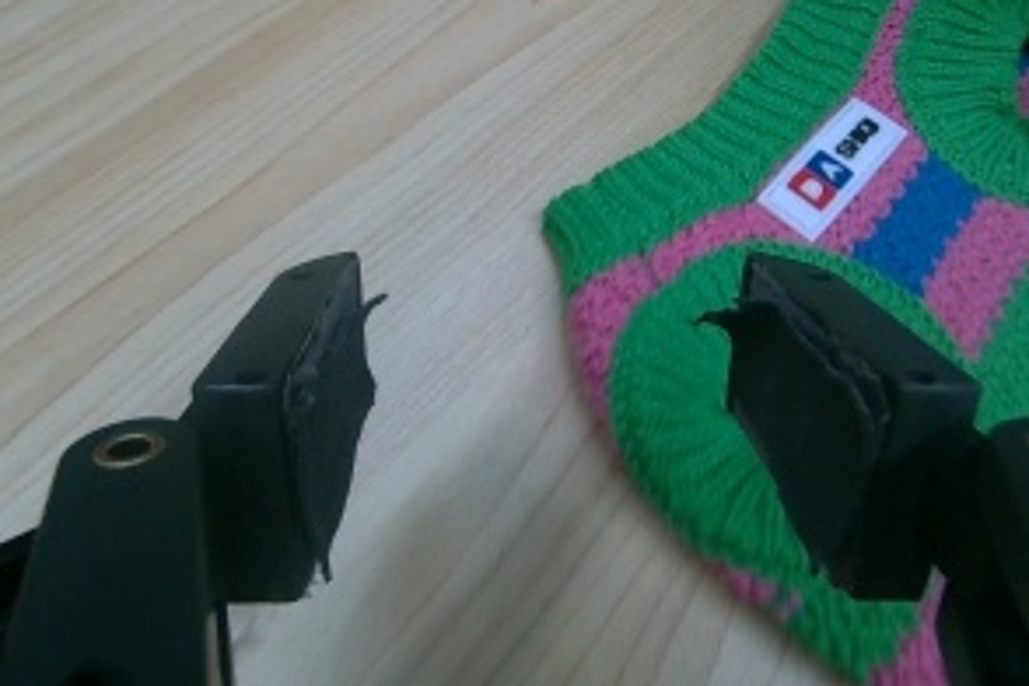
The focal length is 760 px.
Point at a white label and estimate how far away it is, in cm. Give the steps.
Position in the image: (820, 183)
Endpoints: (806, 144), (859, 190)
Apparent span = √((859 - 806)² + (190 - 144)²) = 70 px
Real span ≈ 1.5 cm
Depth = focal length × real span / apparent span = 760 × 1.5 / 70 = 16.3 cm
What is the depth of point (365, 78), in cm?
17.6
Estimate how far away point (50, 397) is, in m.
0.138
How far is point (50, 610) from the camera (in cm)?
5.5
